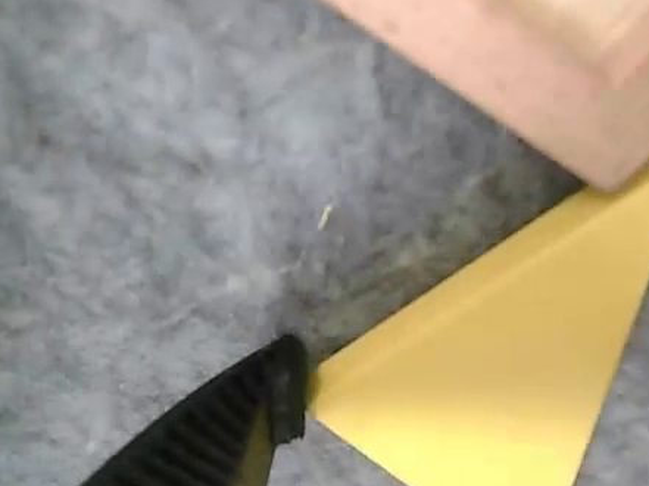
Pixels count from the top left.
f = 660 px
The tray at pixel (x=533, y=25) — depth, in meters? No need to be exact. approximately 0.08 meters
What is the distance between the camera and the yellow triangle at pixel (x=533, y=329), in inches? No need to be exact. approximately 4 inches
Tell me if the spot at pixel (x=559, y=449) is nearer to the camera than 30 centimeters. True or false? true
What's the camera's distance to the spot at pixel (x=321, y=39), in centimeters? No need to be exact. approximately 8 centimeters
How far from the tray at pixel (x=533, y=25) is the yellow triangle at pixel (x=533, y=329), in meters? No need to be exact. approximately 0.05 meters
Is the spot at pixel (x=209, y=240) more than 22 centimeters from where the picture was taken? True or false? false
